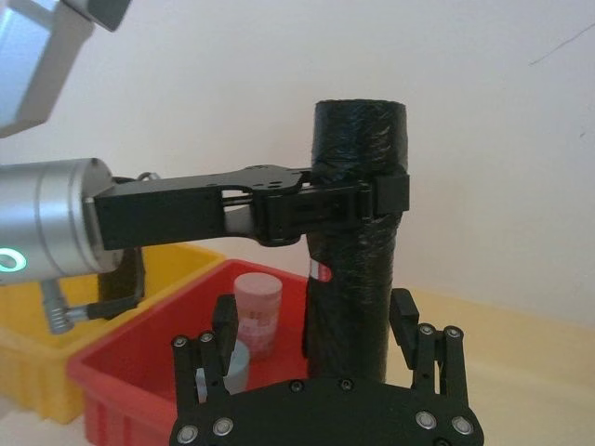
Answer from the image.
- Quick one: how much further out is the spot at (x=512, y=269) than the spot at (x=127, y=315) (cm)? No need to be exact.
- 12 cm
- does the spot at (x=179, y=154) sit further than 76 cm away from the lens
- No
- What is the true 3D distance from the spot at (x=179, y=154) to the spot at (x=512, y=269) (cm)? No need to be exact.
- 48 cm
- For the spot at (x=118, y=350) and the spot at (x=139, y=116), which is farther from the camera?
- The spot at (x=139, y=116)
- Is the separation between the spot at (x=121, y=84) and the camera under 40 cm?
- No
